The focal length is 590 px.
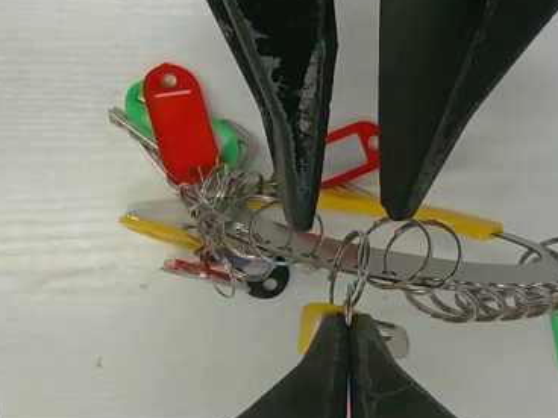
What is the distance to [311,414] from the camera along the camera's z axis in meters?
0.082

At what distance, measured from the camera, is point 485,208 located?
26.7 cm

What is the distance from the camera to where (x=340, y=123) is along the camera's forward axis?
255 millimetres

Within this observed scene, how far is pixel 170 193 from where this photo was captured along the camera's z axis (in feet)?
0.834

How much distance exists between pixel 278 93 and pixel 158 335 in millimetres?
187

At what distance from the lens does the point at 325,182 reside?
0.258 meters

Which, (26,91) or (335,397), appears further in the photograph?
(26,91)

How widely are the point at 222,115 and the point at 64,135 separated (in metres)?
0.062

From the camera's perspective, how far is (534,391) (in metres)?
0.285

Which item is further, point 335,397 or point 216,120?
point 216,120

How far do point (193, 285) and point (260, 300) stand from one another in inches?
1.17

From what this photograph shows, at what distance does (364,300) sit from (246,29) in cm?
19.8

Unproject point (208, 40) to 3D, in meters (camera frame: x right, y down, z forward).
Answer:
(-0.027, -0.067, 0.246)

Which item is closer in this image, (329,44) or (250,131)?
(329,44)

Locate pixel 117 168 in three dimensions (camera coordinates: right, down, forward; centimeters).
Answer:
(-6.4, -1.6, 25.1)

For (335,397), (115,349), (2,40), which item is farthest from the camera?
(115,349)

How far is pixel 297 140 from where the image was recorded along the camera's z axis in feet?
0.364

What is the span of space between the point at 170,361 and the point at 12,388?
0.066 m

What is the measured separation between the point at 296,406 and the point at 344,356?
0.090ft

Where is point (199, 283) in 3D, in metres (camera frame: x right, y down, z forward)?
(-0.034, 0.033, 0.262)

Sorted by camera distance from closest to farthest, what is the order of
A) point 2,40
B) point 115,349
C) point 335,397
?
point 335,397, point 2,40, point 115,349

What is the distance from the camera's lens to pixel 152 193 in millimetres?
254

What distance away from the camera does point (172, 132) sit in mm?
238
